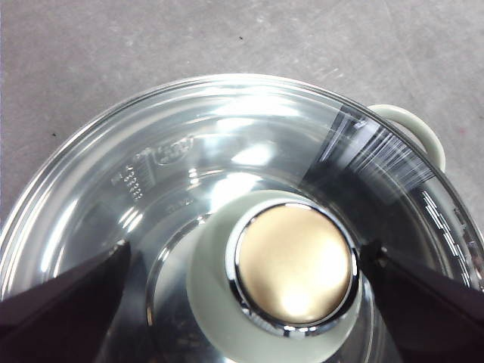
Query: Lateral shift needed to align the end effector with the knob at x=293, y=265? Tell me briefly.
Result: Maybe 1.5 cm to the right.
